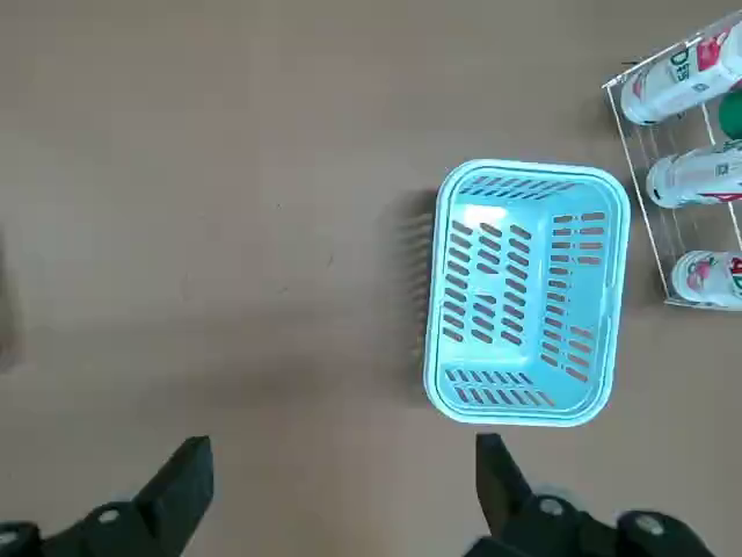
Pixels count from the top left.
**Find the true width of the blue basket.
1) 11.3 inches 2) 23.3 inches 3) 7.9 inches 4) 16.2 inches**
3

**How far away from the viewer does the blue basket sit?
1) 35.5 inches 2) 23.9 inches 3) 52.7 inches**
2

